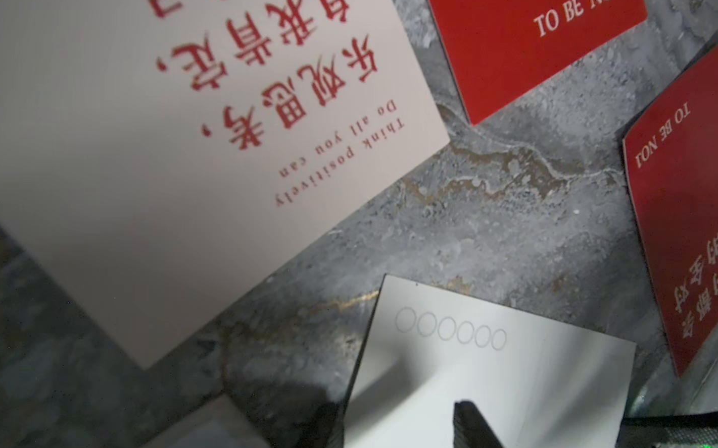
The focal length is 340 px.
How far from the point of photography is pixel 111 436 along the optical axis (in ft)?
0.26

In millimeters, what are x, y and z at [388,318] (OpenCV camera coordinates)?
(9, 27, 101)

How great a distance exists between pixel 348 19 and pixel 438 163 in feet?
0.14

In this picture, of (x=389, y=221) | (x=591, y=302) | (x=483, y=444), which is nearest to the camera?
(x=483, y=444)

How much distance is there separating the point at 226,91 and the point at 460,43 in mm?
66

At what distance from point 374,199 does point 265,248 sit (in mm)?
31

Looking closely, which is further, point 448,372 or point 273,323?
point 448,372

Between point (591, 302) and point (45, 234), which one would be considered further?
point (591, 302)

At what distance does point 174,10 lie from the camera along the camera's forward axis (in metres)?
0.08

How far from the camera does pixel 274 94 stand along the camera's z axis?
84 millimetres

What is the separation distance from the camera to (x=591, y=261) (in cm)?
13.1

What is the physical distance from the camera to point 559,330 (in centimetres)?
12.8

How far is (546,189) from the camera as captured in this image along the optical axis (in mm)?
117

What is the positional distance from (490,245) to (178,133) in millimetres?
93

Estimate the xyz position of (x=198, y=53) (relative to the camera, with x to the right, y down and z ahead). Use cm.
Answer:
(-3.4, -3.4, 7.8)

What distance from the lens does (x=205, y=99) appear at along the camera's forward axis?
79 mm

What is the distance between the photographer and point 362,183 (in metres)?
0.09

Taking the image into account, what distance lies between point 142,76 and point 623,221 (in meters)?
0.17

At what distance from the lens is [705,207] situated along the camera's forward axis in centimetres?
15.8

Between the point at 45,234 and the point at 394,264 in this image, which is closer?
the point at 45,234

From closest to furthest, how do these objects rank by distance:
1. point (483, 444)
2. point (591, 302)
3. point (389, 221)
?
1. point (483, 444)
2. point (389, 221)
3. point (591, 302)

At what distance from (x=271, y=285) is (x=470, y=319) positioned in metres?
0.07

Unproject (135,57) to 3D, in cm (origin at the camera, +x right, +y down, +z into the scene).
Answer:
(-4.4, -3.1, 7.5)
